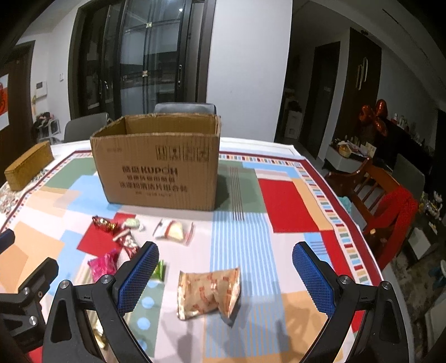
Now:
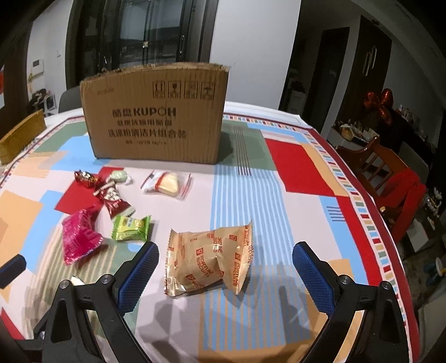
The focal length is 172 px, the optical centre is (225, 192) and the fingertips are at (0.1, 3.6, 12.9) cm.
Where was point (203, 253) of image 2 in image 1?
[204, 290]
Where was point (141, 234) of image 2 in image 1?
[157, 275]
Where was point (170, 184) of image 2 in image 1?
[176, 233]
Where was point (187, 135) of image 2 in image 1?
[188, 189]
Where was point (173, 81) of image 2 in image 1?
[173, 146]
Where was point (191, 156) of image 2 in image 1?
[193, 205]
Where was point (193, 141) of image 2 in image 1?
[194, 194]
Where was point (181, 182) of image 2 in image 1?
[185, 230]
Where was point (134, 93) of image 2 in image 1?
[140, 154]
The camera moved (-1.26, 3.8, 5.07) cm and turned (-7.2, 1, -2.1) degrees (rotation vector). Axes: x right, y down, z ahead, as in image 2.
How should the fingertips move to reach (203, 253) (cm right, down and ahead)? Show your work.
Same point in image 1: (204, 290)
Lens distortion: too large to triangulate
Estimated depth: about 12.7 cm
Right of the camera: about -1.7 cm
Down from the camera: about 4.7 cm
Offset = (right, down, depth) - fingertips = (-1.7, 4.7, 12.7) - (0.1, 3.6, 12.9) = (-1.8, 1.1, -0.2) cm
Between the fingers? yes
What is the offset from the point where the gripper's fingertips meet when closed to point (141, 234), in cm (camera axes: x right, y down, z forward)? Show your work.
Same point in image 1: (157, 275)
Lens distortion: too large to triangulate
Estimated depth: about 15.4 cm
Right of the camera: about -8.4 cm
Down from the camera: about 4.3 cm
Offset = (right, down, depth) - fingertips = (-8.4, 4.3, 15.4) - (0.1, 3.6, 12.9) = (-8.5, 0.7, 2.5) cm
Between the fingers? no
